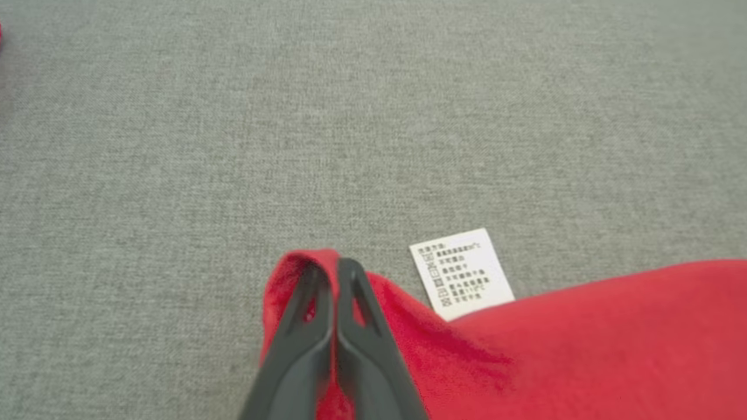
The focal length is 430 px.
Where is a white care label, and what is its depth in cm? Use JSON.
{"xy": [462, 274], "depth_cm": 12.9}
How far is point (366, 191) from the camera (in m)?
0.144
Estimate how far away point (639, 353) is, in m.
0.119
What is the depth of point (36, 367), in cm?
11.7
